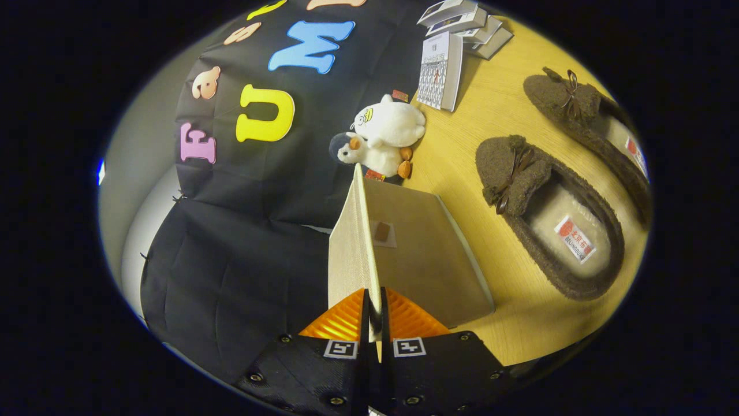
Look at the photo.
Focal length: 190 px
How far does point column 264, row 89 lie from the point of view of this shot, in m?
Point column 264, row 89 sits about 0.547 m away.

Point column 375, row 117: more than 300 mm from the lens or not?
yep

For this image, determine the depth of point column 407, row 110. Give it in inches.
It's about 16.3 in away.

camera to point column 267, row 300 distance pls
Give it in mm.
The camera is 697 mm from point column 267, row 300.

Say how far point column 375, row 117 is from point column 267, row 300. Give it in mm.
I get 936 mm.

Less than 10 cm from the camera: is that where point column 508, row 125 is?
nope

